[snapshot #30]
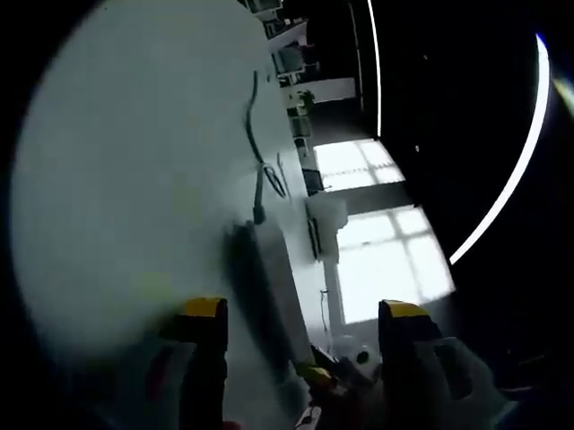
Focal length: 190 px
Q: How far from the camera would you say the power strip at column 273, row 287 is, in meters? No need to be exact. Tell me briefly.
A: Estimated at 0.16 meters.
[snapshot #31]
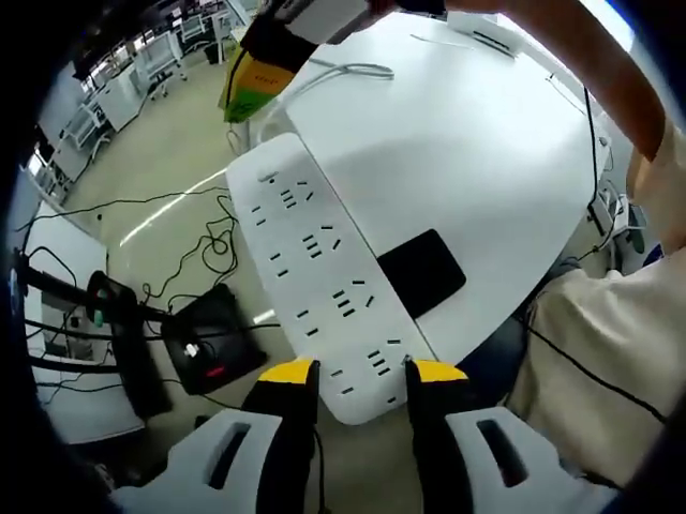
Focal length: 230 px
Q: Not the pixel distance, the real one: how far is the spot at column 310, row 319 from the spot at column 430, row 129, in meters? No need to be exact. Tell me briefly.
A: Around 0.23 meters, point to point.
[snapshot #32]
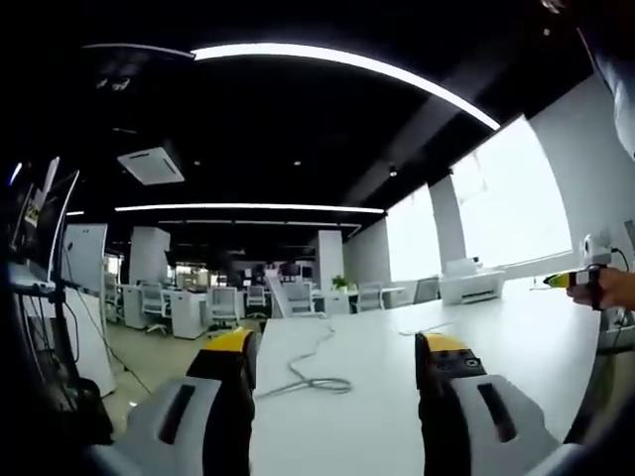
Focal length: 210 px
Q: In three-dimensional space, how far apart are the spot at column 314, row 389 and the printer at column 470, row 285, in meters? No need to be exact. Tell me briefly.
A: approx 1.12 meters
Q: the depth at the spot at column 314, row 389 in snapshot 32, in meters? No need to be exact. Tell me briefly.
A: 0.29 meters, roughly.
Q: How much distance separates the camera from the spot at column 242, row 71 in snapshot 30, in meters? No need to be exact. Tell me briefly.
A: Around 0.25 meters.
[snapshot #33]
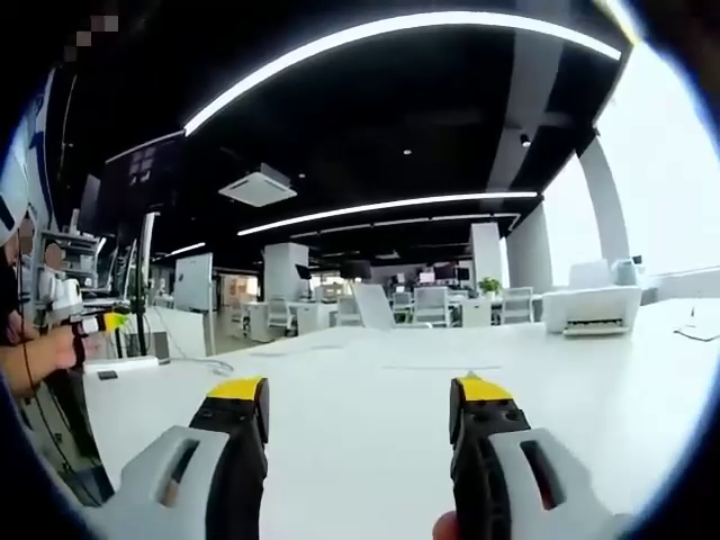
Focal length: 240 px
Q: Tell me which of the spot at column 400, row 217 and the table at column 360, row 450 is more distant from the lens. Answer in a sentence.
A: That would be the spot at column 400, row 217.
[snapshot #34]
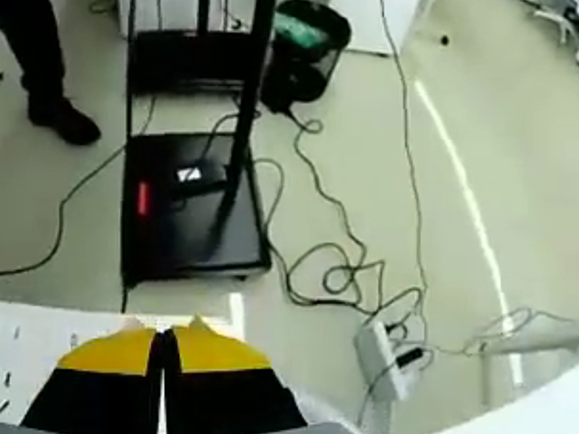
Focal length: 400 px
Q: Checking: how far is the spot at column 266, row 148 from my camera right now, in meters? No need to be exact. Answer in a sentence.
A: The spot at column 266, row 148 sits about 1.26 meters away.
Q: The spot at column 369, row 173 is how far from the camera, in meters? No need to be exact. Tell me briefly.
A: Somewhere near 1.31 meters.
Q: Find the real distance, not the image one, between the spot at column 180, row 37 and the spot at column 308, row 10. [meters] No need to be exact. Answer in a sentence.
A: My estimate is 0.48 meters.
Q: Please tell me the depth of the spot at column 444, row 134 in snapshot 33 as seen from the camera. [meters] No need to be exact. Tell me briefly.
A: Somewhere near 2.35 meters.
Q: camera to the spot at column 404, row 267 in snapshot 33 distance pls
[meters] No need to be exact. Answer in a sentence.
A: The depth is 5.50 meters.
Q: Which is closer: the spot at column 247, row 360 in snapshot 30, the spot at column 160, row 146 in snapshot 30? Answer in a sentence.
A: Pretty sure it's the spot at column 160, row 146 in snapshot 30.
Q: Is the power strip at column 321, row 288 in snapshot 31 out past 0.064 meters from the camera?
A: Yes.
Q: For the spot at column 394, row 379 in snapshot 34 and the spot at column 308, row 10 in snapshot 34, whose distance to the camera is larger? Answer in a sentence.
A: The more distant is the spot at column 308, row 10 in snapshot 34.
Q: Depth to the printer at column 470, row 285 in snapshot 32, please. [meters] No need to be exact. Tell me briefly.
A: Roughly 1.01 meters.
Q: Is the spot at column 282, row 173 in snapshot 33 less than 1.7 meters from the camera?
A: No.
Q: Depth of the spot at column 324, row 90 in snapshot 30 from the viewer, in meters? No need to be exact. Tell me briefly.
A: 4.52 meters from the camera.
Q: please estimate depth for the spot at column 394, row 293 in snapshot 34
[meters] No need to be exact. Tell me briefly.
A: Close to 1.11 meters.
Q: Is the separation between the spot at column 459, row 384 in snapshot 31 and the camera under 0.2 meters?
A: Yes.
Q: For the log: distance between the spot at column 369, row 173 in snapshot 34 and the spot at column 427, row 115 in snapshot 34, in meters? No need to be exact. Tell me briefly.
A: roughly 0.47 meters
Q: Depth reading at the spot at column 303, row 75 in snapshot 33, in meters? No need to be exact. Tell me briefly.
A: Around 1.50 meters.
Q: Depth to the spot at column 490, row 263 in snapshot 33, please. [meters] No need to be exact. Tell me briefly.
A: Somewhere near 4.99 meters.
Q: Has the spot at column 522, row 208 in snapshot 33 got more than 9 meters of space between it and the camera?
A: No.
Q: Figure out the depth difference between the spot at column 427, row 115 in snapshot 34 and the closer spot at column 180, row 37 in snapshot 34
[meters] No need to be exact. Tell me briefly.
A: 0.23 meters more distance.
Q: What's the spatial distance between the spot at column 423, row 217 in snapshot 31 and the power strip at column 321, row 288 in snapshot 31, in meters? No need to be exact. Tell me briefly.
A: About 0.10 meters, straight-line.
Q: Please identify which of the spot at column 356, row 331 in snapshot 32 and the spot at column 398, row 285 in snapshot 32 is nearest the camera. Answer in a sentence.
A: It's the spot at column 356, row 331 in snapshot 32.
